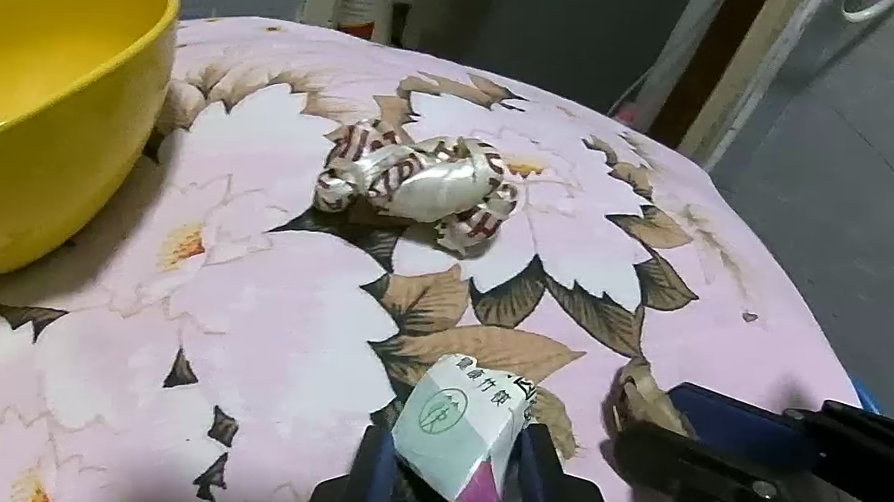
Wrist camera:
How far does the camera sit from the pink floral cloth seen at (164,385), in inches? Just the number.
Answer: 4.4
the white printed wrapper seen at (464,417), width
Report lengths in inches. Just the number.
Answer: 1.1
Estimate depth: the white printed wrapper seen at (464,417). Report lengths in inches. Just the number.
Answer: 4.5
